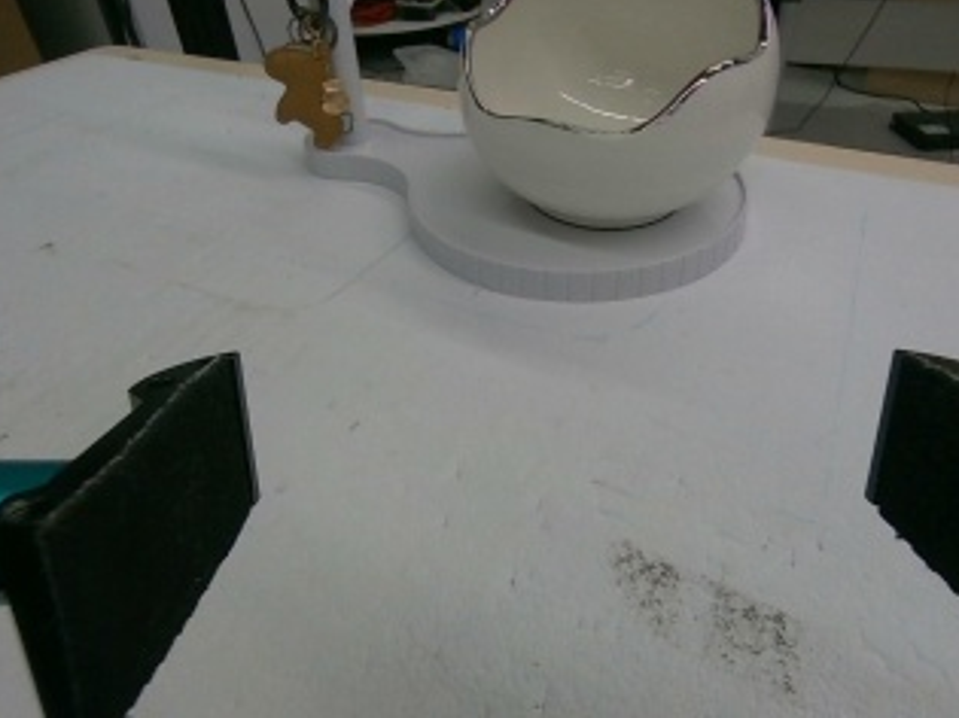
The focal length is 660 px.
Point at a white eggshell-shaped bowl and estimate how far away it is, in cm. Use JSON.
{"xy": [616, 83], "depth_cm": 32.7}
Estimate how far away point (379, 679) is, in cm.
16.3
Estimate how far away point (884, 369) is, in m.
0.241
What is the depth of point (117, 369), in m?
0.258
